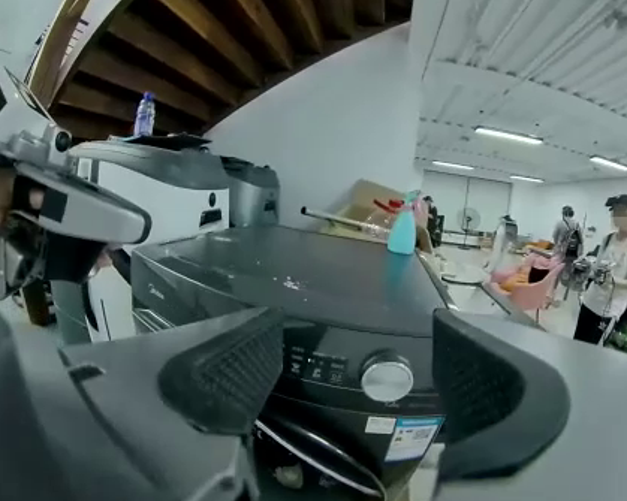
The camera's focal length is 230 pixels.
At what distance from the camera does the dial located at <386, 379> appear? 0.258 m.
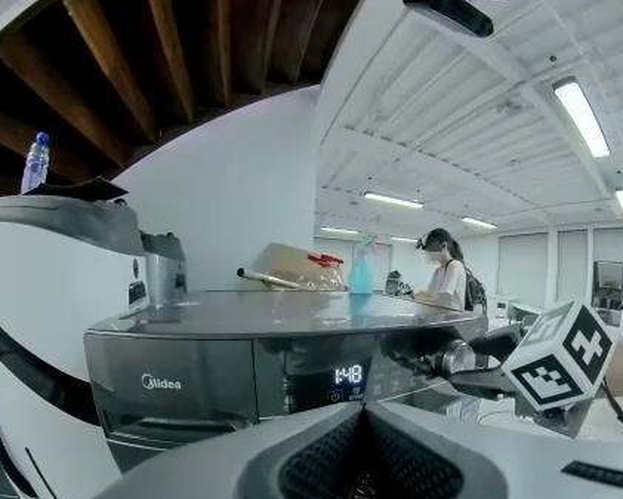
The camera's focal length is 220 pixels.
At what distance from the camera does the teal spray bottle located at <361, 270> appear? 0.704 m.
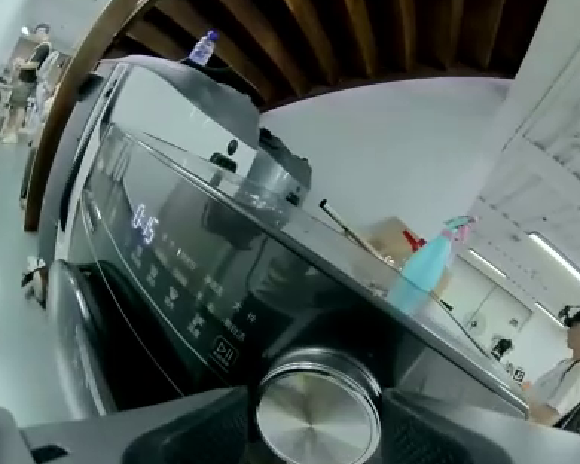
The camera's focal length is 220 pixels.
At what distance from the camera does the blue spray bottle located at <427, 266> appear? 0.430 m.
